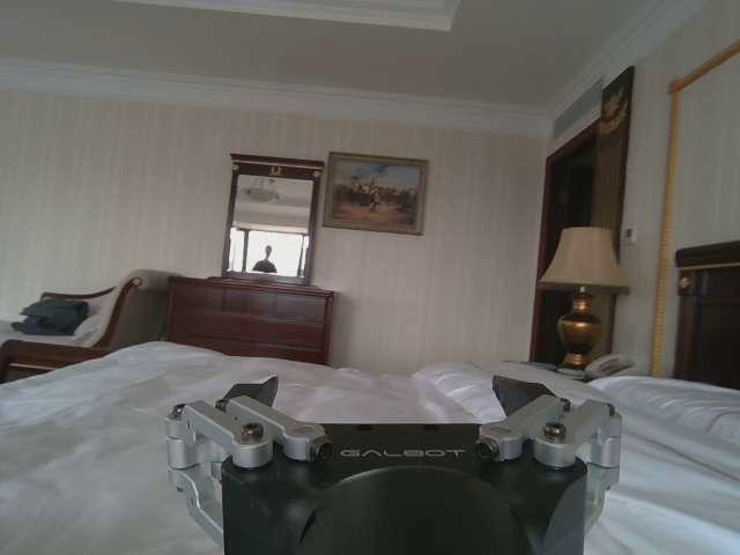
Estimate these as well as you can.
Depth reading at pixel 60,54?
342 cm
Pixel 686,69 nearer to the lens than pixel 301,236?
yes
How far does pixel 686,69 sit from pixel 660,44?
31 cm
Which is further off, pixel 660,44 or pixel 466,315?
pixel 466,315
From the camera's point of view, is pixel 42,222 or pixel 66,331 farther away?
pixel 42,222
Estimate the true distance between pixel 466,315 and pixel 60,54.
372 cm
